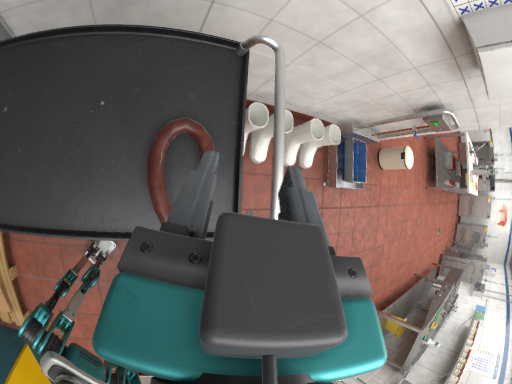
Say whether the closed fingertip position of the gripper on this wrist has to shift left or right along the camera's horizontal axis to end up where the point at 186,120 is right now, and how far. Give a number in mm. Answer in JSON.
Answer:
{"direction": "left", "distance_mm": 123}

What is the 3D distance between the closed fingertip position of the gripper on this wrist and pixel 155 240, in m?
0.101

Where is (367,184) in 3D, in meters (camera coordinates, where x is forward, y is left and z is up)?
(1.972, -1.165, 0.078)

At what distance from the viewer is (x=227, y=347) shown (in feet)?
0.102

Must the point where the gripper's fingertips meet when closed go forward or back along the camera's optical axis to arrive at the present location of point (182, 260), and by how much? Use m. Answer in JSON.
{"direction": "back", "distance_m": 0.094}

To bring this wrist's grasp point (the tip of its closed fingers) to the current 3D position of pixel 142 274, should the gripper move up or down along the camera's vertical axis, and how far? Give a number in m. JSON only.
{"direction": "down", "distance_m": 0.040}

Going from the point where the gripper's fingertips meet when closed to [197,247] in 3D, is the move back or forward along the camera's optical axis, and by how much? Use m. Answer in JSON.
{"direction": "back", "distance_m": 0.088}

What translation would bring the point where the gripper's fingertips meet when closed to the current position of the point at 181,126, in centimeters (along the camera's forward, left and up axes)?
(19.4, 13.1, 10.6)

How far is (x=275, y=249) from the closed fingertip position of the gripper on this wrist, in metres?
0.112

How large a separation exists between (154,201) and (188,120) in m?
0.159

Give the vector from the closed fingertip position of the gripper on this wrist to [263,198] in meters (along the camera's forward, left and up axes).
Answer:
(1.274, -0.056, -0.058)

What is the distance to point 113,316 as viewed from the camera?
0.136ft

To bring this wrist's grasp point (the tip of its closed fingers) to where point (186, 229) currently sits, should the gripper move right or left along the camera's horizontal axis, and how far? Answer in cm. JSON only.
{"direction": "left", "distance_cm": 2.5}

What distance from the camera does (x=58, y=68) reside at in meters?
0.242

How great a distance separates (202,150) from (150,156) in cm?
9.7

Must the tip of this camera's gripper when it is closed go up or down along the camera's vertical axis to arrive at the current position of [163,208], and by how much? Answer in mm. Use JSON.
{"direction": "down", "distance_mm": 42}

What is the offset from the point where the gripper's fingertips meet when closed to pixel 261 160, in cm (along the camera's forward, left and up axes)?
(118.6, -4.0, 19.0)

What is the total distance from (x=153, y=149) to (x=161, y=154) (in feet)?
0.057

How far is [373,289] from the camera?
2209 millimetres

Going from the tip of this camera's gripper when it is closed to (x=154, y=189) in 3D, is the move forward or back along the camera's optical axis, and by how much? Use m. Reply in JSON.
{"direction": "forward", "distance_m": 0.174}
